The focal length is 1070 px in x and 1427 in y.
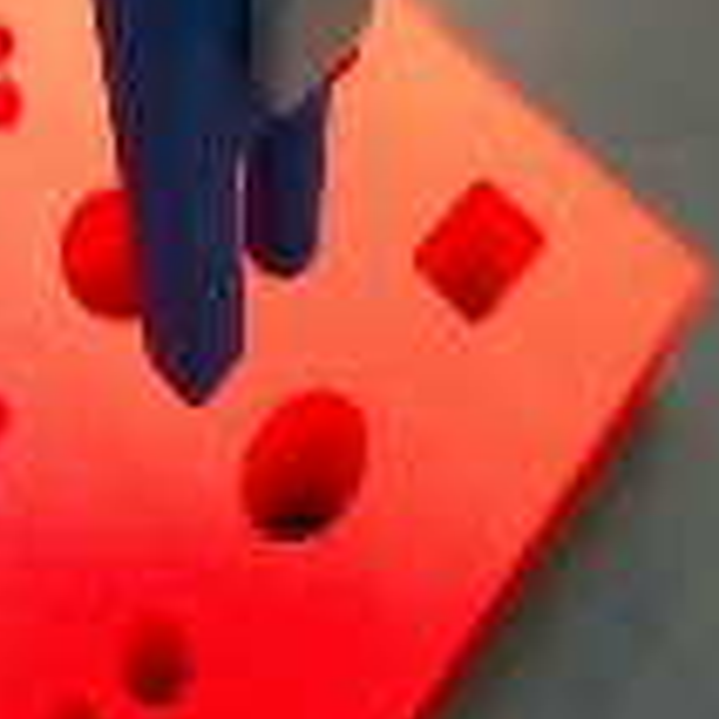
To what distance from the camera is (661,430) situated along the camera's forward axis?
356 mm

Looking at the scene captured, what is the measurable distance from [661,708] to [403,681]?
0.096 meters

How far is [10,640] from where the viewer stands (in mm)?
241

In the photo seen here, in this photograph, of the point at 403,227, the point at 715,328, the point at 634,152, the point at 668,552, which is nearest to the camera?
the point at 403,227

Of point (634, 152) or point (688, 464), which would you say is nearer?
point (688, 464)

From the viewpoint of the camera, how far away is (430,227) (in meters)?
0.312

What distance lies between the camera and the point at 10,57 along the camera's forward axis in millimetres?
313

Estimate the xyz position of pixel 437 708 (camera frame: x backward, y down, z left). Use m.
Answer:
(-0.303, 0.070, -0.020)

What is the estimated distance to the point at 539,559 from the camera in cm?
32.9

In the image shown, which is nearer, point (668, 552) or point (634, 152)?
point (668, 552)

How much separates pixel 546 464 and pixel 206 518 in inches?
3.45

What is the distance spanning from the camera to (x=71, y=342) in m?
0.276

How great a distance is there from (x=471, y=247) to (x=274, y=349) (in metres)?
0.077

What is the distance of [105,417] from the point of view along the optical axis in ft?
0.881

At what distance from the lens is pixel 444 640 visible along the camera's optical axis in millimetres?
261

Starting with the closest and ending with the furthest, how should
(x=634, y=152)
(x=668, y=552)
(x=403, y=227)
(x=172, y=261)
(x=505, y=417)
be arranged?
(x=172, y=261)
(x=505, y=417)
(x=403, y=227)
(x=668, y=552)
(x=634, y=152)

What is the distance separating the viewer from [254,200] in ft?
0.628

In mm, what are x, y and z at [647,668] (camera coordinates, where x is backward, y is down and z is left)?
(-322, 63, -78)

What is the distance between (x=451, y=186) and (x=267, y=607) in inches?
4.49

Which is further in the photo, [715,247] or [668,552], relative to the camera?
[715,247]

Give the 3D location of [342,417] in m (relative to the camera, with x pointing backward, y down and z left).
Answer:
(-0.287, 0.011, 0.005)

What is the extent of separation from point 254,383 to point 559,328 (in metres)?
0.086

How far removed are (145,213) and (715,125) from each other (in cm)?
31.5
